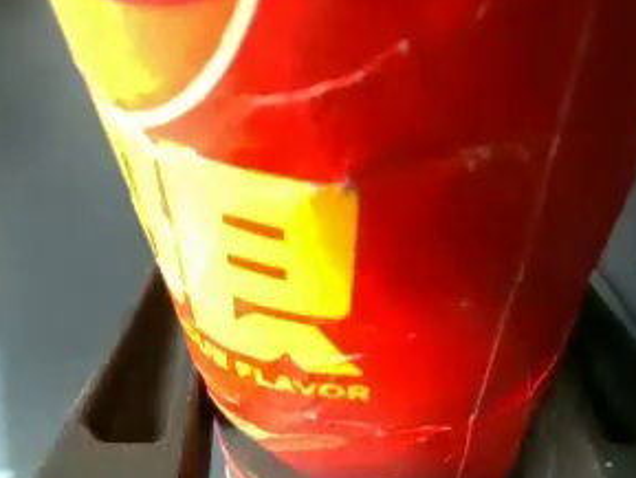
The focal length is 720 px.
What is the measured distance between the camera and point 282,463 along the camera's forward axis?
0.09 m

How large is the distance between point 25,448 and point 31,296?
48 mm

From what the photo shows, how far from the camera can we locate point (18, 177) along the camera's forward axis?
9.57 inches

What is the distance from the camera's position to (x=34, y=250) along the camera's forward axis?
225 millimetres

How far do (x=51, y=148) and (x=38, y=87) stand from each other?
1.36 inches

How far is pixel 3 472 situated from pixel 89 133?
0.12 meters

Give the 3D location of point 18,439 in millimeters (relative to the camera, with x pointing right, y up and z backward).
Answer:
(-80, -53, -189)

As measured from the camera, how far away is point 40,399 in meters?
0.20

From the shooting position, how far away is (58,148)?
0.25 meters

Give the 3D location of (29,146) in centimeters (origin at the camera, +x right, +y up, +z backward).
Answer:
(-10.1, 3.2, -25.2)

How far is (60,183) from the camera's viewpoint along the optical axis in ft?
0.79

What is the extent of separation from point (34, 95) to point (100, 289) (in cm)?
9.4

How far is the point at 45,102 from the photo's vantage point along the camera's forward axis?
0.27 metres

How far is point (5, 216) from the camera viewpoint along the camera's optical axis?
0.766ft

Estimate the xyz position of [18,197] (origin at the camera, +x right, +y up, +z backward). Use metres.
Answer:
(-0.099, 0.014, -0.238)

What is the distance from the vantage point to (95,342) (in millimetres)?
206
